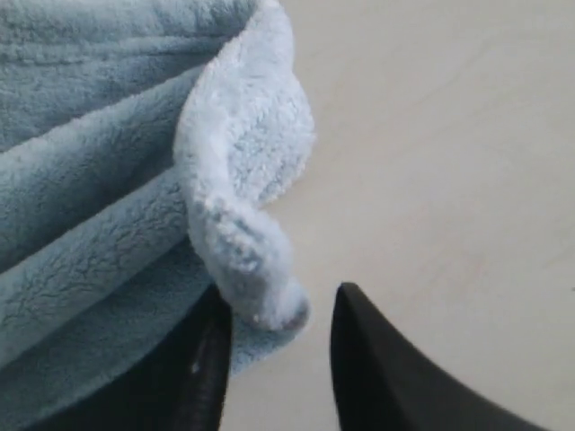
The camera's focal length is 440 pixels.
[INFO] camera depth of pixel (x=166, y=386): 7.0 cm
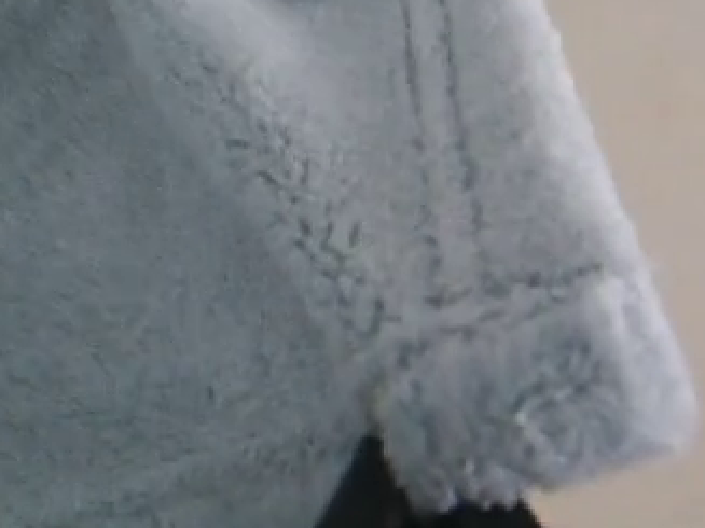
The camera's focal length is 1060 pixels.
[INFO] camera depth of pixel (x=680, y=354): 22.6 cm
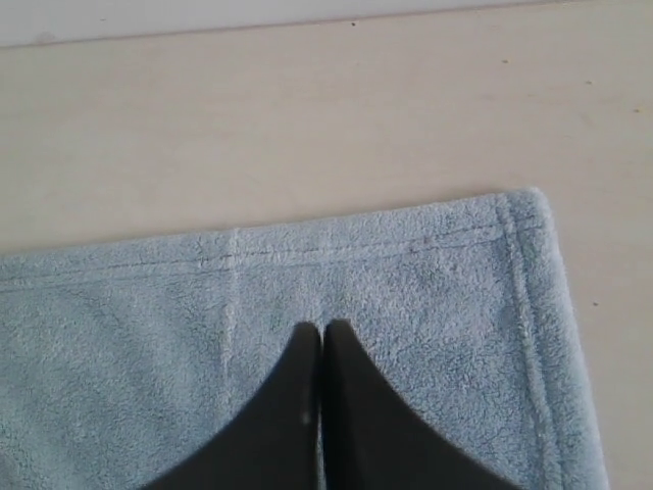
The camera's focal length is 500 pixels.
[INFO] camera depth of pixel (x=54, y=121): 31.7 cm
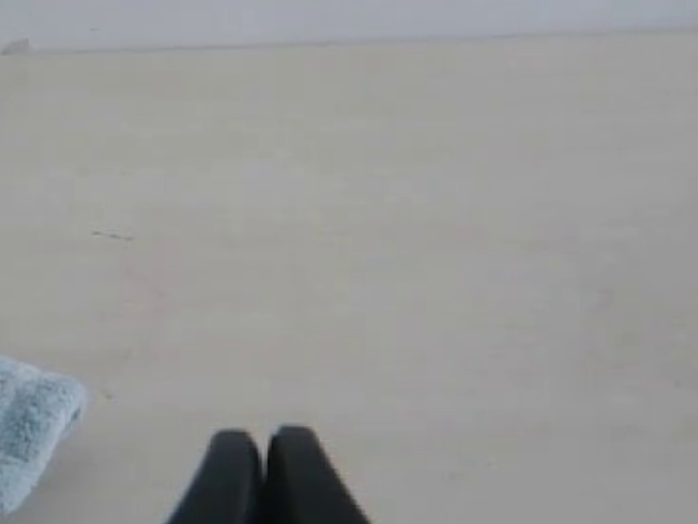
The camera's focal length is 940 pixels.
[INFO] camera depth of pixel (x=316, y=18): 65.1 cm
